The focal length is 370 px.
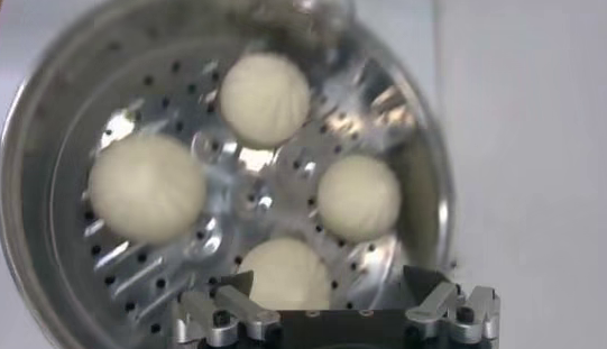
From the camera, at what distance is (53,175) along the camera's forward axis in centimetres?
24.6

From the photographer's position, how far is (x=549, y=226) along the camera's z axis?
414 millimetres

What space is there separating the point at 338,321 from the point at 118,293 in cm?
17.6

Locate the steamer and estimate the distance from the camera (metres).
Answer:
(232,178), 0.304 metres

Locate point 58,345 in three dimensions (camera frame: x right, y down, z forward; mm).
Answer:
(-119, 83, 179)

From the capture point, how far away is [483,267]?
1.600ft

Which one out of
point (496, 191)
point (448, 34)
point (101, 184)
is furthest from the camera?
point (448, 34)

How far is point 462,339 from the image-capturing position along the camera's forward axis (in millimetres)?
141

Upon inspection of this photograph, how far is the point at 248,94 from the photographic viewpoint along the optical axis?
0.955 ft

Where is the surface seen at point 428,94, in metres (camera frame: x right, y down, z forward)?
(0.204, -0.130, 0.604)

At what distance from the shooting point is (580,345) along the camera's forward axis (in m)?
0.36

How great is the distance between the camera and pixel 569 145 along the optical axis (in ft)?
1.34

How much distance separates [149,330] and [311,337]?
0.534 feet

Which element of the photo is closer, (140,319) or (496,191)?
(140,319)

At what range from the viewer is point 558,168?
1.368ft

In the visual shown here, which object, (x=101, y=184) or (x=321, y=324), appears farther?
(x=101, y=184)

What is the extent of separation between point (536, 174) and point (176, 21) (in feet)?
1.40

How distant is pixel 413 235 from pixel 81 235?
0.832ft
